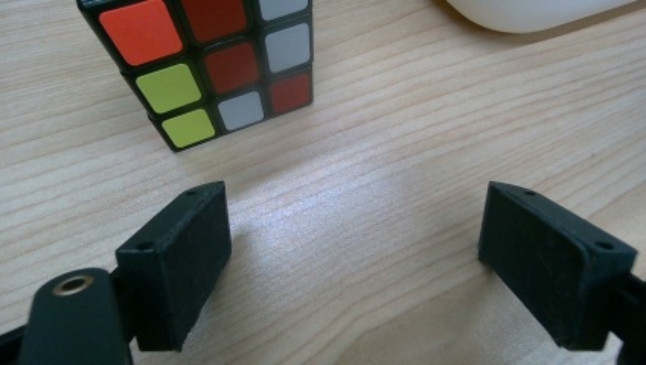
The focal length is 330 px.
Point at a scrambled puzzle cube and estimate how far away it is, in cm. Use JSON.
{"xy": [214, 57], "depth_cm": 9.3}
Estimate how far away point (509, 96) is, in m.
0.132
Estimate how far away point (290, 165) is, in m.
0.116
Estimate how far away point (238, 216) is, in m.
0.107
